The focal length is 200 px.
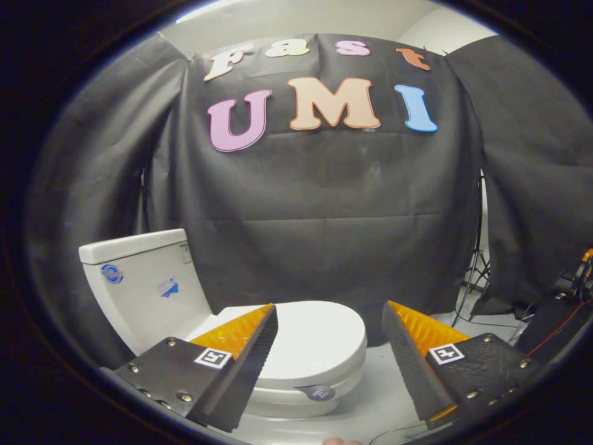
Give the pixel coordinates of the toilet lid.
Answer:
(314, 339)

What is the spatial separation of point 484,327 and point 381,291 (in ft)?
1.983

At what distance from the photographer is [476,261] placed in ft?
2.266

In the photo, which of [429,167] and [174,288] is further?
[429,167]

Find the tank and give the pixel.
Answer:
[144, 284]

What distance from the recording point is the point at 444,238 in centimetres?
66.2

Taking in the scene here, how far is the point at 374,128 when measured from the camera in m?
0.694

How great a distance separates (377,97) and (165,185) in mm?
1020

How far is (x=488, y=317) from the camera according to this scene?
0.540 m

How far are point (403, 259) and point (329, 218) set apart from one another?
341 millimetres

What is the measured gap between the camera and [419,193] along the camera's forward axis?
0.666 metres

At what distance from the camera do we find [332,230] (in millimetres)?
733

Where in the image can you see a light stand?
(474, 277)

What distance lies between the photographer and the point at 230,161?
80.7 centimetres

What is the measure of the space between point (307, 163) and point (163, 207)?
0.653 metres

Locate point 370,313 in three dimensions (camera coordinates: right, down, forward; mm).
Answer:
(293, 429, 714)

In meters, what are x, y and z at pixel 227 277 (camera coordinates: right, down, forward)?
(-0.313, 0.270, 0.826)

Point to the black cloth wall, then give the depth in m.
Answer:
(326, 204), 0.740 m

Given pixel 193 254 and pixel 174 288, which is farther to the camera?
pixel 193 254

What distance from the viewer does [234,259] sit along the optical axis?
0.817 meters
